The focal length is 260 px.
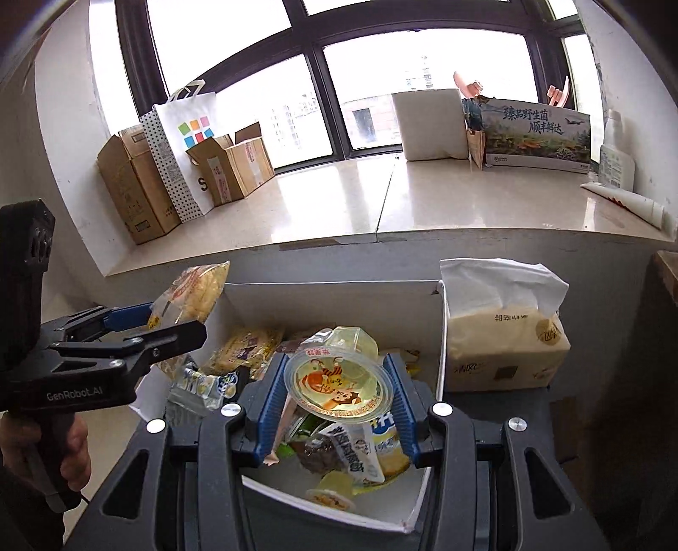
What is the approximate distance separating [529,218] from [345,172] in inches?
18.06

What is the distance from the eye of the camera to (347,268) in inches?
13.90

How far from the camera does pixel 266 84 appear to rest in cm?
65.8

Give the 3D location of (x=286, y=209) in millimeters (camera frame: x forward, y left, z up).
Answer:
(480, 93, 162)

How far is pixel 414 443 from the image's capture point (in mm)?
69

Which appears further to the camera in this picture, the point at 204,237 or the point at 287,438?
the point at 204,237

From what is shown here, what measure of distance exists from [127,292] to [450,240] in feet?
2.822

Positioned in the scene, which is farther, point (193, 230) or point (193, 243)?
point (193, 230)

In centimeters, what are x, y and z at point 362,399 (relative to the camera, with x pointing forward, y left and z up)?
(10.5, -1.2, -4.5)

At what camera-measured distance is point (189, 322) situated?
0.138 metres

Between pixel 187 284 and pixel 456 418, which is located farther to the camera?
pixel 187 284

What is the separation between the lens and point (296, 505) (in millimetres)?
111

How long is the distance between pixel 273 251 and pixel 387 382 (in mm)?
307

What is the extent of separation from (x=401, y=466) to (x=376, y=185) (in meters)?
0.449

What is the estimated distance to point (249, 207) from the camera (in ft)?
1.919

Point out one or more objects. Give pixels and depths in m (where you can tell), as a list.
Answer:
- tissue pack (504, 352): 0.196 m
- printed carton (534, 136)
- round jelly cup (339, 382): 0.105 m

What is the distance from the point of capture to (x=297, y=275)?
38.8 cm

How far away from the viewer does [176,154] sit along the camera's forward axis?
0.574m
